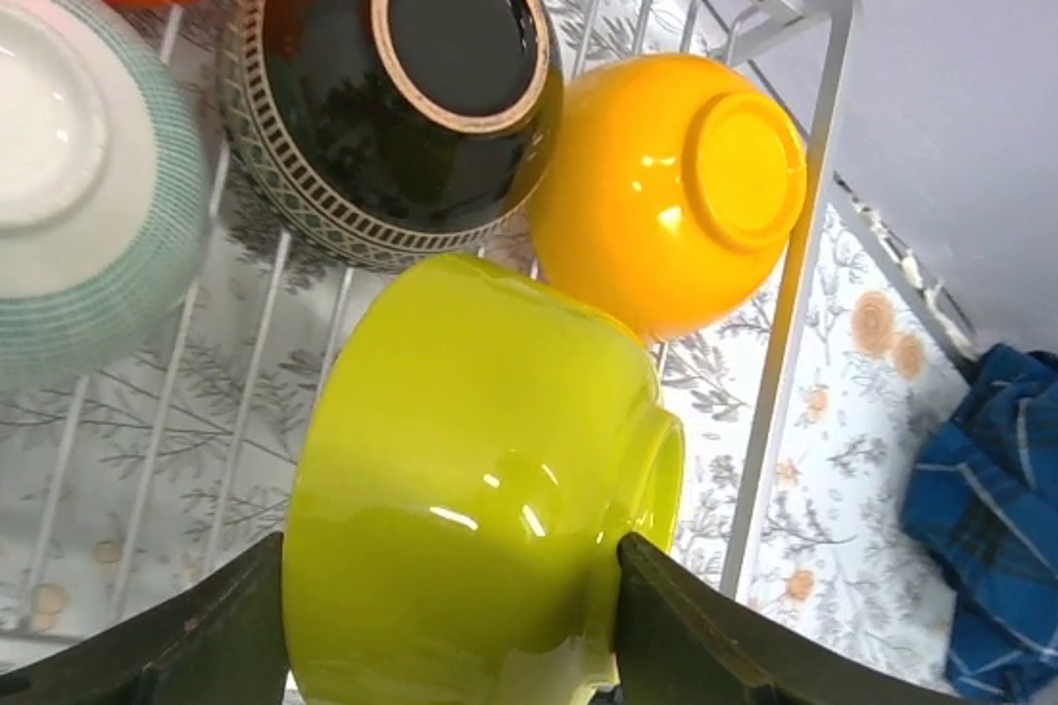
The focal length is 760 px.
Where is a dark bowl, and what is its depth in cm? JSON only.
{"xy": [390, 108], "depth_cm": 19.8}
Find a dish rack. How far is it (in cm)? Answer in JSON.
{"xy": [770, 20], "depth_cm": 32.8}
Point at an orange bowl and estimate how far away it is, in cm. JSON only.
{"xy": [667, 202], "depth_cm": 24.9}
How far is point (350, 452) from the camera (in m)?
0.127
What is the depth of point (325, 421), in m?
0.129
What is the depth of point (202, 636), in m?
0.092
